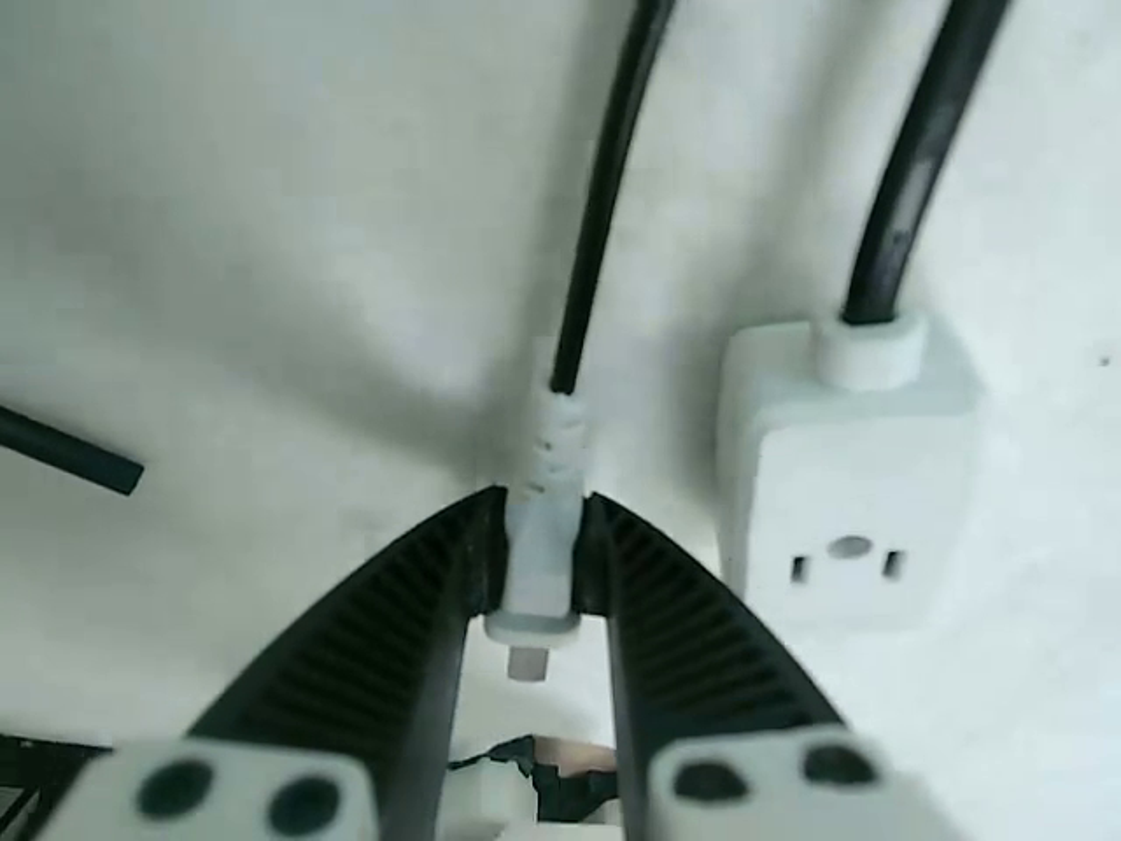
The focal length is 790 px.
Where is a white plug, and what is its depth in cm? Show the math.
Pixel: (850, 424)
Endpoints: (719, 470), (972, 470)
Size in the image = 972 − 719 = 253 px
Actual size ≈ 3.3 cm
Depth = focal length × actual size ÷ size in the image = 790 × 3.3 ÷ 253 = 10.3 cm
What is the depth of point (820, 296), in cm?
10.2
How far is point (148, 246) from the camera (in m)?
0.102
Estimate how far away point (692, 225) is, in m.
0.095
